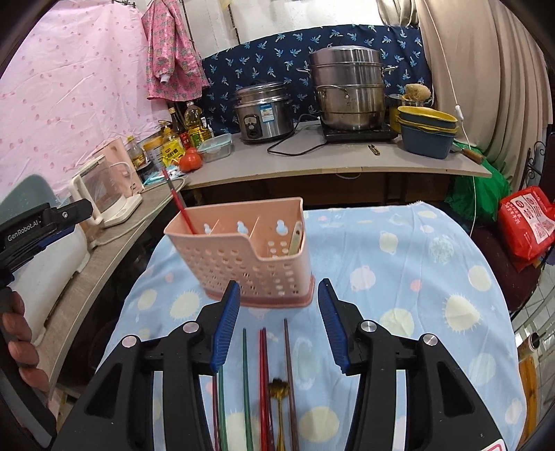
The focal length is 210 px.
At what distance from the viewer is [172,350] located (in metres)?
0.061

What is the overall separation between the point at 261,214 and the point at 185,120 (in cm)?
88.6

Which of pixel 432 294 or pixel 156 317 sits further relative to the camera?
pixel 156 317

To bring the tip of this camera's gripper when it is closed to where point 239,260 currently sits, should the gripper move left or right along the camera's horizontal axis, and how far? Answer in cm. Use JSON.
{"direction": "left", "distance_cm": 4.9}

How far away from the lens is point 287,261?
24.5 centimetres

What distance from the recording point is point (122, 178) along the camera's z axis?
2.027 ft

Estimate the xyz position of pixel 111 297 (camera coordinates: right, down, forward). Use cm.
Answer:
(-65.2, 25.1, 62.4)

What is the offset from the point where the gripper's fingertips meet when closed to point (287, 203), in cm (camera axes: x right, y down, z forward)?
(0.9, -7.3, 13.2)

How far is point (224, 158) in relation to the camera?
82.6 cm

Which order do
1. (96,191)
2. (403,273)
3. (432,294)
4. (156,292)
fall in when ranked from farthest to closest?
(96,191)
(156,292)
(403,273)
(432,294)

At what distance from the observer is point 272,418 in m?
0.185

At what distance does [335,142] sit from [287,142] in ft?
0.686

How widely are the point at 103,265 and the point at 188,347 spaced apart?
0.511 m

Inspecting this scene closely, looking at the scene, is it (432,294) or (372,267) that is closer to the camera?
(432,294)

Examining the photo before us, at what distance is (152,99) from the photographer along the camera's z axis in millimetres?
839

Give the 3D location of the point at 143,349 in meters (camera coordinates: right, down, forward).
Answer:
(-0.053, 0.045, 0.062)

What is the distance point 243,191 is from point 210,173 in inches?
5.98

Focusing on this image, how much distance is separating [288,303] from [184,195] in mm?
634

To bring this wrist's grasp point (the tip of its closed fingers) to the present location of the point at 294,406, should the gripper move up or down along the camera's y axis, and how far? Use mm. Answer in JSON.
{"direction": "down", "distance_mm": 167}

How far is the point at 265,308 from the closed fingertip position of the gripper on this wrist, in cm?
20.1

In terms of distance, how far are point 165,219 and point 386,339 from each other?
0.788 metres

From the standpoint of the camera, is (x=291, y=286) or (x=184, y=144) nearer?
(x=291, y=286)

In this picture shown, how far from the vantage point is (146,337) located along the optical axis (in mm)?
297

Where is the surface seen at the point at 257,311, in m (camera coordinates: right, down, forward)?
(-0.033, 0.119, 0.313)

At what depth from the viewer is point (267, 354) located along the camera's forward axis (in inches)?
10.04

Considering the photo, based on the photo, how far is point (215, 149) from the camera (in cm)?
79.9

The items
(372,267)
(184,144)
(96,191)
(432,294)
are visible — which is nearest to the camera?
(432,294)
